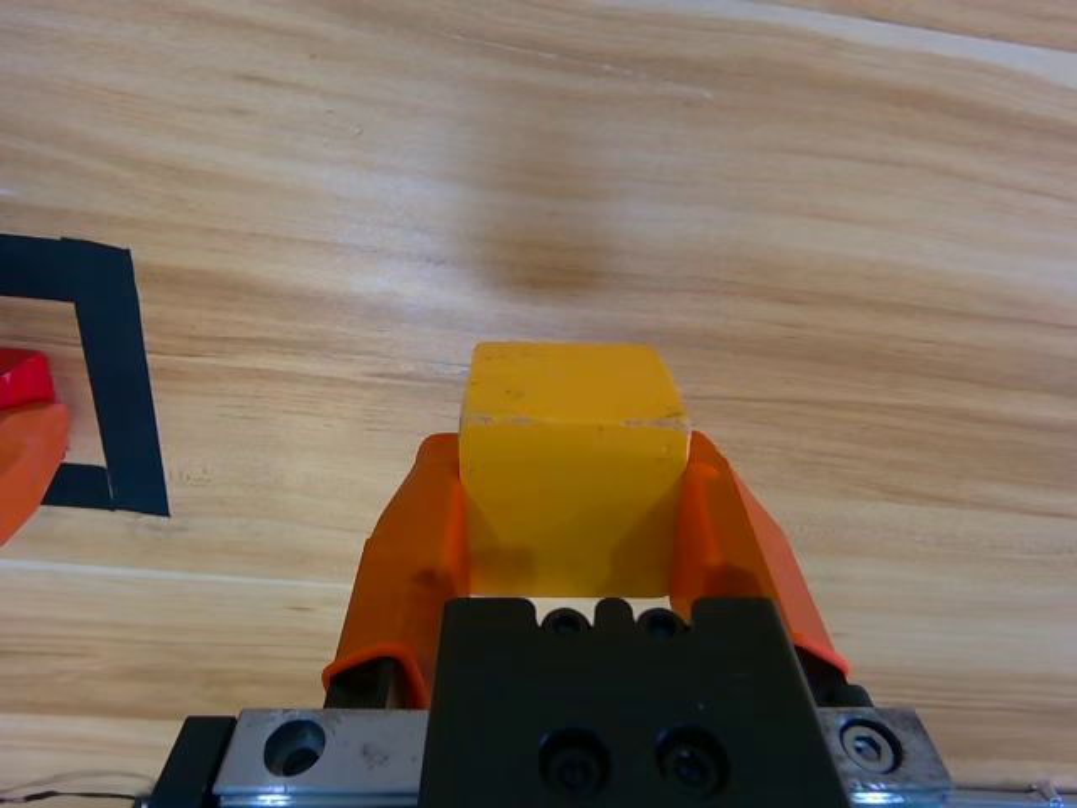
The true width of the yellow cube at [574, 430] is 4.2 centimeters.
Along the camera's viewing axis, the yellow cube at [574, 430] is 12.0 centimeters out.
